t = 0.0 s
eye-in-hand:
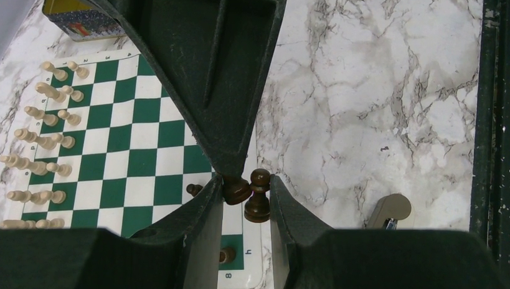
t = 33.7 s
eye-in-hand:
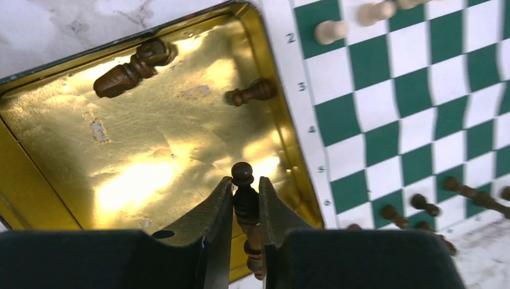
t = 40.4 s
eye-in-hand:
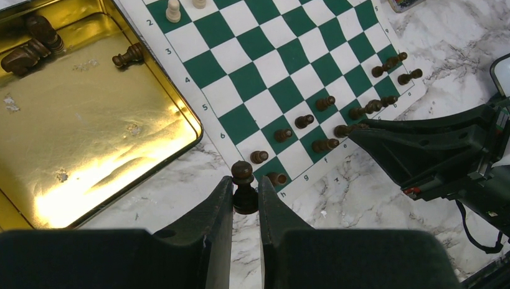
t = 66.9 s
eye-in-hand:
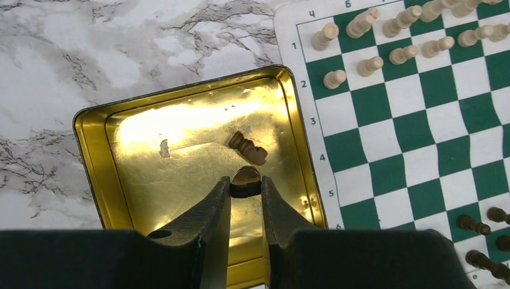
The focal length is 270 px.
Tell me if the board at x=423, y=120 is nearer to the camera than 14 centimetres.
no
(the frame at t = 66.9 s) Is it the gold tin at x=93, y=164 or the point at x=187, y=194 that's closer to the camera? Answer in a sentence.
Looking at the gold tin at x=93, y=164 and the point at x=187, y=194, what sits nearer the lens is the gold tin at x=93, y=164.
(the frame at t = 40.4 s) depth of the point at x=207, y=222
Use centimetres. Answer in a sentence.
The depth of the point at x=207, y=222 is 8.3 centimetres.
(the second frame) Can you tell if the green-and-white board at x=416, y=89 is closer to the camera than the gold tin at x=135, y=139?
no
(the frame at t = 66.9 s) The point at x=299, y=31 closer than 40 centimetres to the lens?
yes
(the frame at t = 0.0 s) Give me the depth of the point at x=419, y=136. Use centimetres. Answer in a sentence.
In camera coordinates, the point at x=419, y=136 has a depth of 30.7 centimetres.
